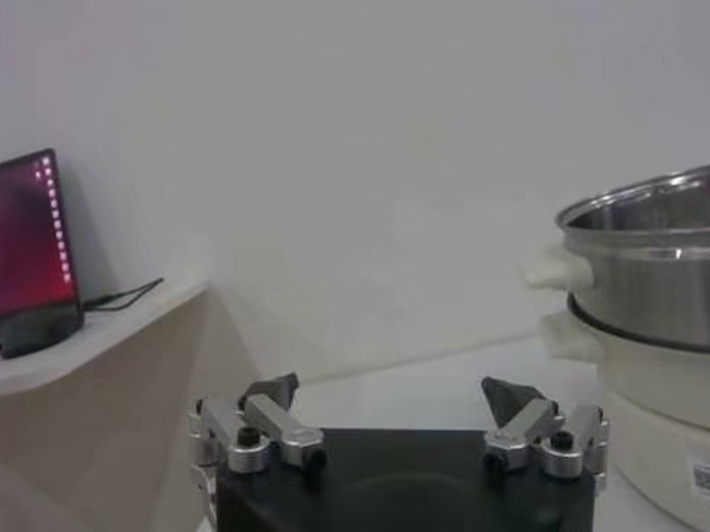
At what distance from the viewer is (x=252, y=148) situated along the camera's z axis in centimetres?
71.3

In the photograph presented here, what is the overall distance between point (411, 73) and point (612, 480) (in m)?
0.543

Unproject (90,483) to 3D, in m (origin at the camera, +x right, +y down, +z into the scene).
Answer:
(-0.471, 0.387, 0.857)

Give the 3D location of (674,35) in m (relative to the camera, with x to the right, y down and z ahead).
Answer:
(0.414, -0.298, 0.594)

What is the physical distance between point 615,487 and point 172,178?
27.08 inches

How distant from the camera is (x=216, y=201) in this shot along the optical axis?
28.97 inches

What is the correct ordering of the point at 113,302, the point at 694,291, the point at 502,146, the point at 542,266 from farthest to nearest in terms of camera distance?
the point at 113,302, the point at 502,146, the point at 542,266, the point at 694,291

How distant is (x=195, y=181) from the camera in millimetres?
735

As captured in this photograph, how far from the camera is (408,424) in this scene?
0.566 metres

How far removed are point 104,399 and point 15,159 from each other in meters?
0.409

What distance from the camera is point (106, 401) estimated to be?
0.824 m

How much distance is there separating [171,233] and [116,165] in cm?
13.3

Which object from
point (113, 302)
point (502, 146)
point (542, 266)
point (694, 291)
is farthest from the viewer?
point (113, 302)

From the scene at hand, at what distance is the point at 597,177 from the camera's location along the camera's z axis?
2.116 feet

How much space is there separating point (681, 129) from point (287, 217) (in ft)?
1.840

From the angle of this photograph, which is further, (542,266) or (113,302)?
(113,302)

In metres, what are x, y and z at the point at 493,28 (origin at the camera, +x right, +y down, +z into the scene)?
(0.187, -0.320, 0.632)

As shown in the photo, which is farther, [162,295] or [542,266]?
[162,295]

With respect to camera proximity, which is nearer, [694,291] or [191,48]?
[694,291]

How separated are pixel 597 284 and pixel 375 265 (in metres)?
0.416

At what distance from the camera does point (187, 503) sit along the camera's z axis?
2.756ft

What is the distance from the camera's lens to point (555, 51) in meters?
0.624

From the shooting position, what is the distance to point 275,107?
69.7 cm
